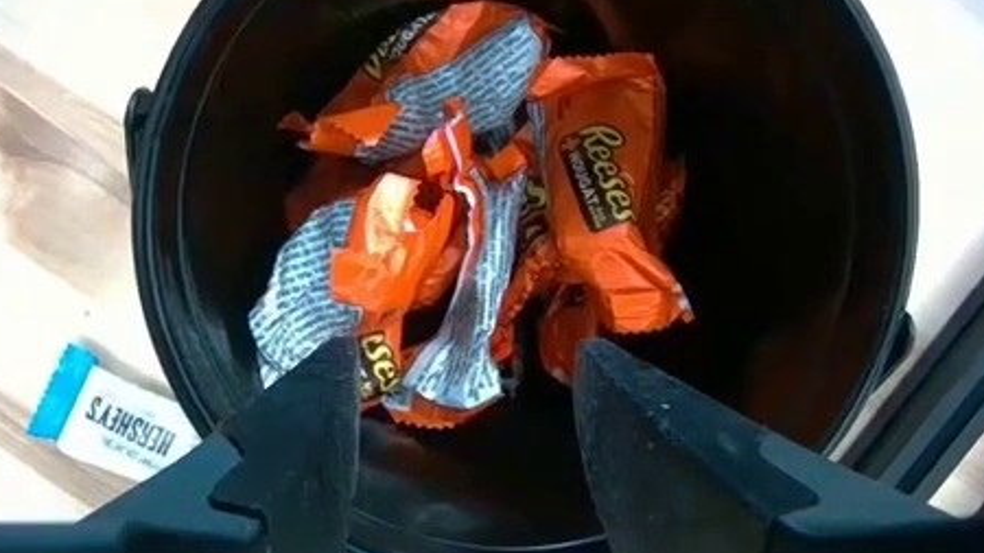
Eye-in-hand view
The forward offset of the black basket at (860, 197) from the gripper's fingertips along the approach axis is 4.2 cm.
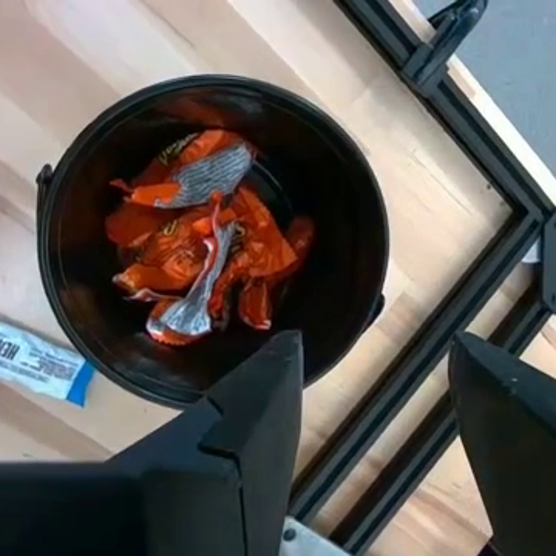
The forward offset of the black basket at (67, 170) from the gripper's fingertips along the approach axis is 9.5 cm.
